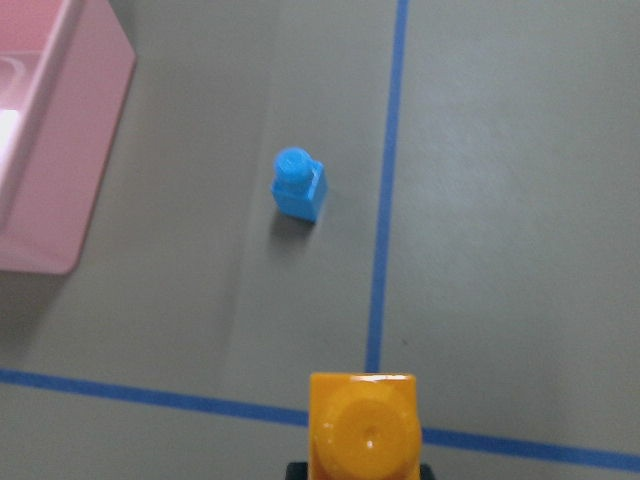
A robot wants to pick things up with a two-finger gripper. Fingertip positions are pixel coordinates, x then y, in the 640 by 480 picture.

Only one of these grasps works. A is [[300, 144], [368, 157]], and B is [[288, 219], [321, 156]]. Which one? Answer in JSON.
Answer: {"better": "B", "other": "misses"}

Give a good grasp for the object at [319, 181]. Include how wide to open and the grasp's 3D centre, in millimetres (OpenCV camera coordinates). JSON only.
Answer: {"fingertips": [[266, 178], [333, 193]], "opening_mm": 53, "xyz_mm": [-16, -39, 343]}

